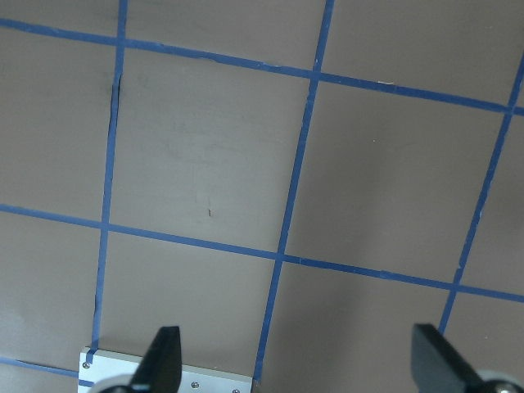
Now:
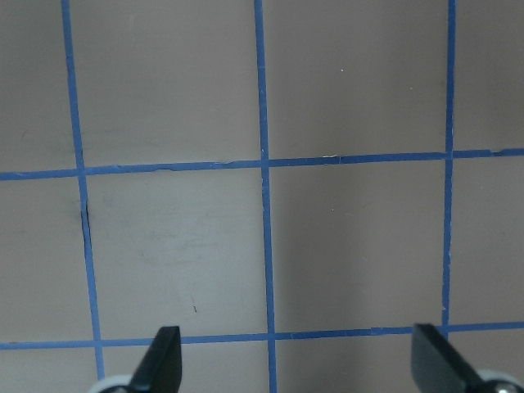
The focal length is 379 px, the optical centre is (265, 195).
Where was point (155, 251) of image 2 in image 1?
[182, 145]
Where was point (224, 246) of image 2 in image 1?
[253, 155]
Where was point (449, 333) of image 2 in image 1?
[458, 293]
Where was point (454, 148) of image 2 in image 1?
[518, 104]
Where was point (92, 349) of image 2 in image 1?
[98, 231]
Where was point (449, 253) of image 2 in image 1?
[480, 212]
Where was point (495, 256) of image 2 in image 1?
out of view
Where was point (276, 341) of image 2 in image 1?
[283, 263]
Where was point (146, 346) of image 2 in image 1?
[152, 240]
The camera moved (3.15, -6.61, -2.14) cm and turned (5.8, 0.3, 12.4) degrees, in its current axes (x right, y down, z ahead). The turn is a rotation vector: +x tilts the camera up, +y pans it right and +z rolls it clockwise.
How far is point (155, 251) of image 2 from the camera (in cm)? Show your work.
Same point in image 1: (182, 145)
Lens distortion: small
Without the rotation = (182, 145) rotated by (-5.8, -0.3, -12.4) degrees = (176, 202)
Disparity in y = 202 − 251 = -49 px
Pixels from centre = 202 − 195 = 7 px
Depth = (focal length × move down − pixels from centre × move ahead) ÷ disparity = (379 × (-6.61) − 7 × (-2.14)) ÷ (-49) = (-2505.19 − (-14.98)) ÷ (-49) = -2490.21 ÷ (-49) = 50.8 cm
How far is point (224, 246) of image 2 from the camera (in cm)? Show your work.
Same point in image 1: (253, 155)
Lens distortion: small
Without the rotation = (253, 155) rotated by (-5.8, -0.3, -12.4) degrees = (247, 197)
Disparity in y = 197 − 246 = -49 px
Pixels from centre = 197 − 195 = 2 px
Depth = (focal length × move down − pixels from centre × move ahead) ÷ disparity = (379 × (-6.61) − 2 × (-2.14)) ÷ (-49) = (-2505.19 − (-4.28)) ÷ (-49) = -2500.91 ÷ (-49) = 51.0 cm
